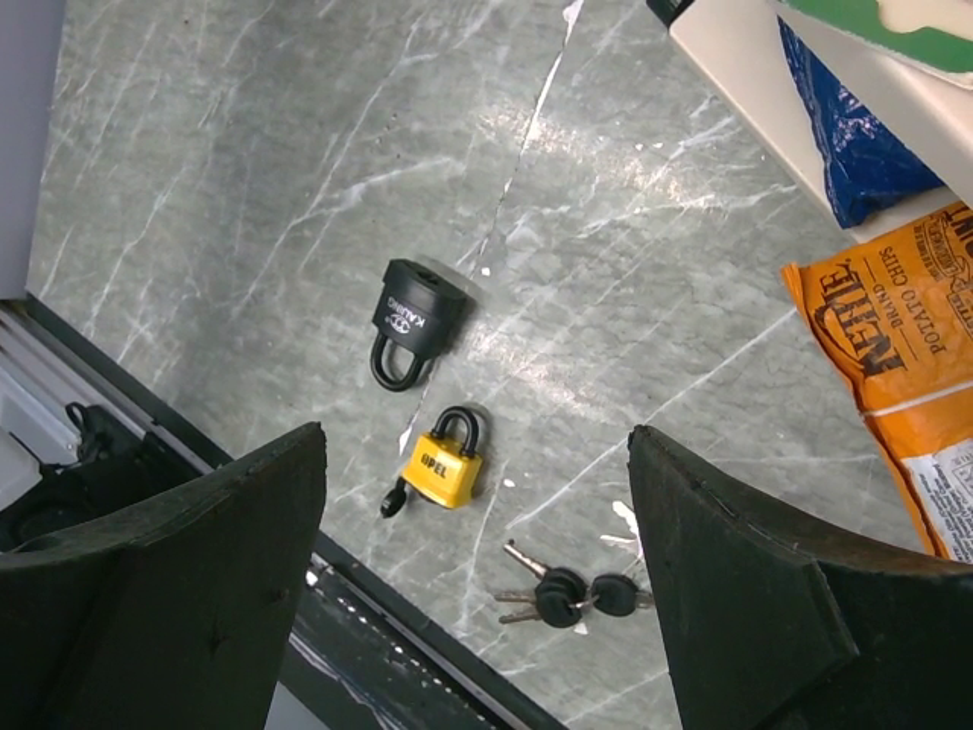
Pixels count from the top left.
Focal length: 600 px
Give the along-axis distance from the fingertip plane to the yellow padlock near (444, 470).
4.6 inches.
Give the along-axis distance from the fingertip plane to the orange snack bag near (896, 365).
3.1 inches.
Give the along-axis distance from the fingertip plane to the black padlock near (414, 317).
7.6 inches.
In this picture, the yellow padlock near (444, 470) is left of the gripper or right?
Left.
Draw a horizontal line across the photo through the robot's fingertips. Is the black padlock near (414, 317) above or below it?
Above.
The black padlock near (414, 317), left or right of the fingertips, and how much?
Left 2.0 inches.
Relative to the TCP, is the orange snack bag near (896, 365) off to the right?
Yes.
